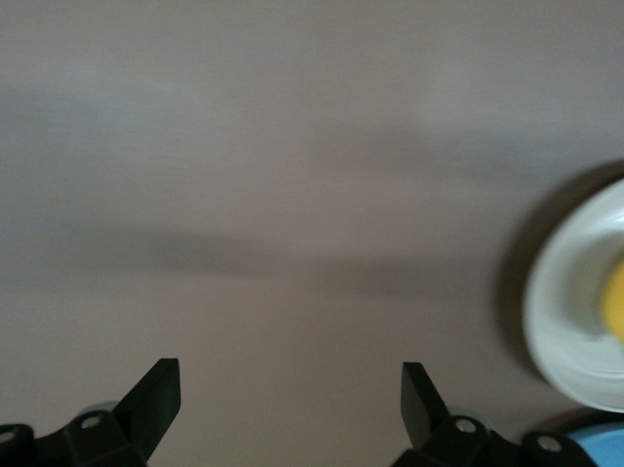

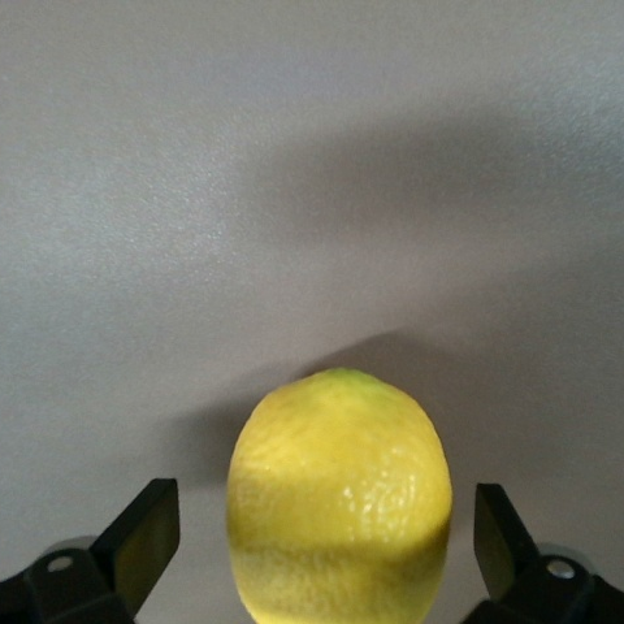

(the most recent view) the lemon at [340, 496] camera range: 11.3 cm.
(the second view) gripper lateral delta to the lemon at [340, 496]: Right: 0.6 cm.
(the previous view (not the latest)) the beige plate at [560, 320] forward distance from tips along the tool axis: 12.1 cm.
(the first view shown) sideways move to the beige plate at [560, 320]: Right: 19.7 cm.
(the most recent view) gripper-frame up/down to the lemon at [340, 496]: Up: 2.6 cm.
